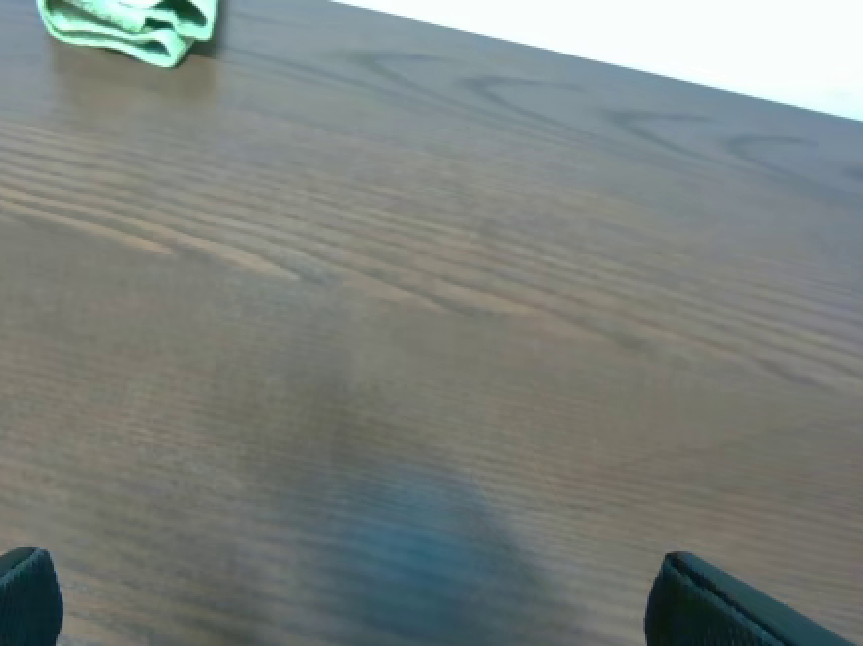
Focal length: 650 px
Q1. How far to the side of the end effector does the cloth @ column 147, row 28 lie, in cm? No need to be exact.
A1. 13cm to the left

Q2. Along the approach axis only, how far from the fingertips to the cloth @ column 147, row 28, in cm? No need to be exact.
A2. 39cm

